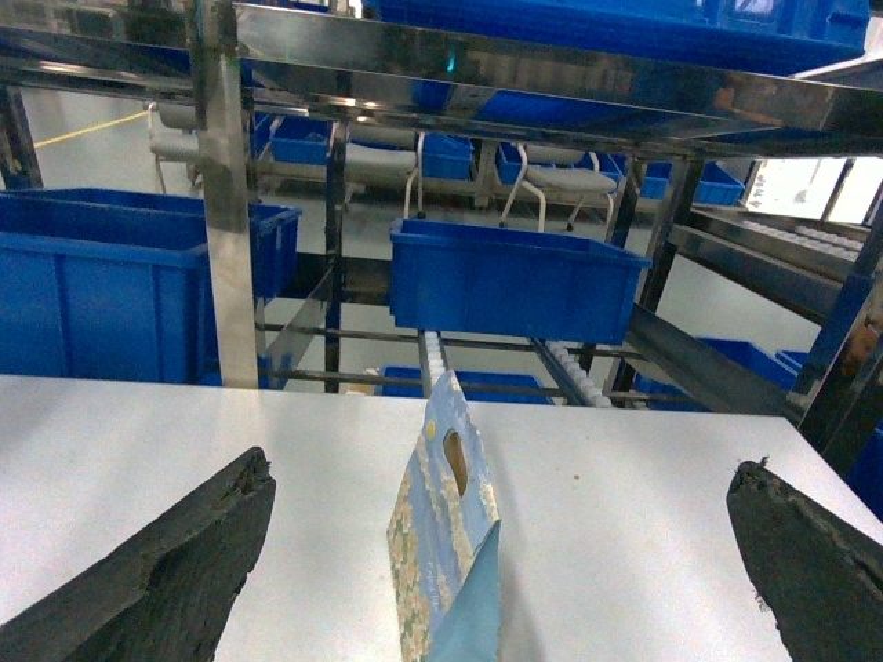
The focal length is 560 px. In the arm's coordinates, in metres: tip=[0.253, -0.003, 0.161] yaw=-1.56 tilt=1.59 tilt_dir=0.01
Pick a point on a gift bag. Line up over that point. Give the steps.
Gift bag: pixel (443, 534)
Where the gripper would land: below the picture
Error right in the picture ≈ 0.001 m
Error up in the picture ≈ 0.141 m
Picture right, in the arm's axes = (cos(yaw), sin(yaw)) = (cos(-1.56), sin(-1.56)) = (0.011, -1.000)
Picture up, in the arm's axes = (-sin(yaw), cos(yaw)) = (1.000, 0.011)
Move = error right × picture right + error up × picture up = 0.001 × (0.011, -1.000) + 0.141 × (1.000, 0.011) = (0.141, 0.001) m
Goal = tip + move = (0.253, -0.003) + (0.141, 0.001) = (0.394, -0.002) m
Distance to move = √(0.141² + 0.001²) = 0.141 m
Already lined up (within 0.02 m)? 0.141 ≥ 0.02, so no
